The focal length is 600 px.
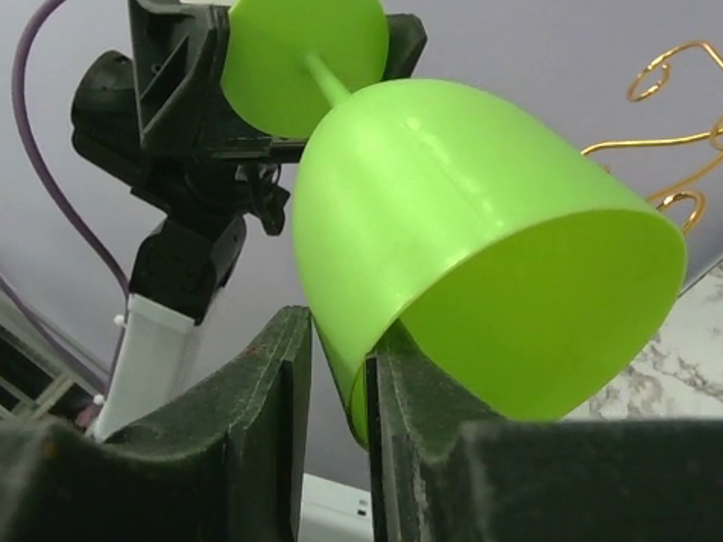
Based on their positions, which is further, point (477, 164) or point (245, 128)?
point (245, 128)

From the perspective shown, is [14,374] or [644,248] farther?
[14,374]

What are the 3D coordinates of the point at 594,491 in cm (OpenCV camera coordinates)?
(1.2, 1.2, 3.2)

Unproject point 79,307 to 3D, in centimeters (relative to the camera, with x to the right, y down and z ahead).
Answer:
(-36.1, 4.6, 76.5)

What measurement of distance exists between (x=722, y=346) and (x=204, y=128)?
2.022 ft

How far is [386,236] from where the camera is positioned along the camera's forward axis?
120mm

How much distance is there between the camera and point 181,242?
41.2 centimetres

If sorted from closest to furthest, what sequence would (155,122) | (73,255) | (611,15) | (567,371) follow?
(567,371)
(155,122)
(611,15)
(73,255)

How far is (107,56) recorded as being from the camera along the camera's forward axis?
0.357 m

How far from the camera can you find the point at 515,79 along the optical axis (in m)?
0.704

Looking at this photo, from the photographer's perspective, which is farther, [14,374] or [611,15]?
[14,374]

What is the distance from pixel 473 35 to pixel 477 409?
0.681 m

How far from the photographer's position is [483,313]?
0.584ft

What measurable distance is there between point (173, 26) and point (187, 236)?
18.2cm

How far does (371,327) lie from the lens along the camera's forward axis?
11.5 centimetres

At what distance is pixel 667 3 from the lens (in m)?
0.687

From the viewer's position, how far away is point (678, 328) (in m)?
0.710

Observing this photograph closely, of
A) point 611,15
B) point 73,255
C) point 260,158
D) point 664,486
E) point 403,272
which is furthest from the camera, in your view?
point 73,255

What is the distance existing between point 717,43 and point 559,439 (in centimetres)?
84.3

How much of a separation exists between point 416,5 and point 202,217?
0.416 metres

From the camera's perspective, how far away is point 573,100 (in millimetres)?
716

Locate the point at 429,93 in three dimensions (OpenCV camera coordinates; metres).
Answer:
(0.017, -0.044, 0.147)

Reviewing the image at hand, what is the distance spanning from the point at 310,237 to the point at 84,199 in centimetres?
67.1
